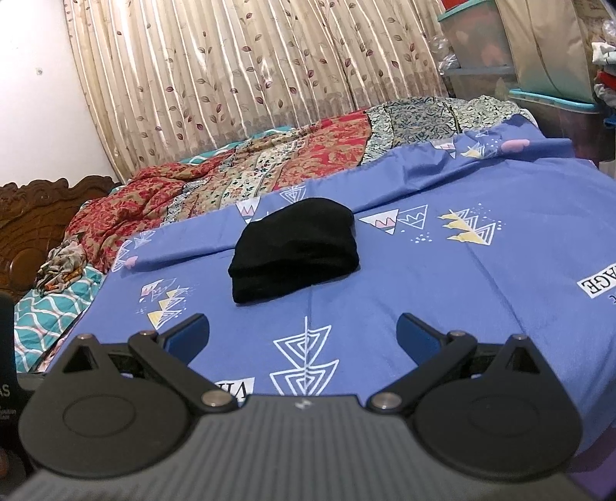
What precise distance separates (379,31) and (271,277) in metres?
1.323

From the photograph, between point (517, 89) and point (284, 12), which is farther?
point (284, 12)

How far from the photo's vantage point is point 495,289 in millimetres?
287

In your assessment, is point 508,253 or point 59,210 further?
point 59,210

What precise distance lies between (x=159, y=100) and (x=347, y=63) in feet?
3.307

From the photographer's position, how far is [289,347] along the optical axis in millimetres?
356

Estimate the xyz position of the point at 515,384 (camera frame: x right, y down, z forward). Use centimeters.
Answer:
(5.4, 3.4, 5.1)

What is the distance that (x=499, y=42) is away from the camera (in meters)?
0.615

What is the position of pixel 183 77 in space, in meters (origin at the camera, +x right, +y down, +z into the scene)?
(-0.613, -0.895, 1.218)

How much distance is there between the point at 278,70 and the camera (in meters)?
1.212

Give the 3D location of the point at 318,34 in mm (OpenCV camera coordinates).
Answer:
(84, -1031, 1098)

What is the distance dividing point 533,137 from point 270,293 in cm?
72.2

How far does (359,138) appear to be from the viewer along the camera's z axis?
31.70 inches

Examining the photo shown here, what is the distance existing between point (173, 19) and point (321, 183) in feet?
4.358

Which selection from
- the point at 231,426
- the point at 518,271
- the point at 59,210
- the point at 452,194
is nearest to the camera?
the point at 231,426

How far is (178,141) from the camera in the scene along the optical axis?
4.615 ft

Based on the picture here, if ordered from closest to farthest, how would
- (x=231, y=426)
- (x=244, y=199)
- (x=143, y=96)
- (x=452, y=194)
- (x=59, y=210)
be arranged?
(x=231, y=426) → (x=452, y=194) → (x=244, y=199) → (x=59, y=210) → (x=143, y=96)

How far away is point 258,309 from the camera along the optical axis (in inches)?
17.95

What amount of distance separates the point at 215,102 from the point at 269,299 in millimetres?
1227

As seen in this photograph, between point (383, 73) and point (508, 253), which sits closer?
point (508, 253)

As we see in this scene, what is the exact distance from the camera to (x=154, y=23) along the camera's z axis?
104.3cm

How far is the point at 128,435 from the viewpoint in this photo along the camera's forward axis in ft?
0.129

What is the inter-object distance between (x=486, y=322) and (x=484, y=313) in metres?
0.014
